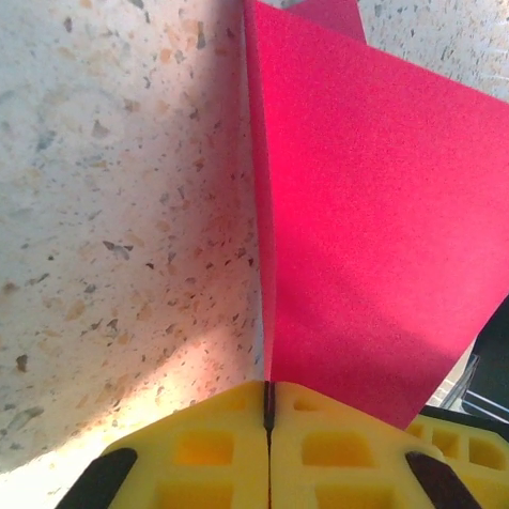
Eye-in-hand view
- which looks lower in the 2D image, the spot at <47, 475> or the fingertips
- The spot at <47, 475> is lower in the 2D image.
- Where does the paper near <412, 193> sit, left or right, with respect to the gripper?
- Pretty sure it's right.
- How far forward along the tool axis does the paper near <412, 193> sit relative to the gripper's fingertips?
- Roughly 2.4 cm.
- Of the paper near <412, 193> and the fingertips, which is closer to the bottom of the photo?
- The fingertips are nearer the bottom of the photo than the paper near <412, 193>.
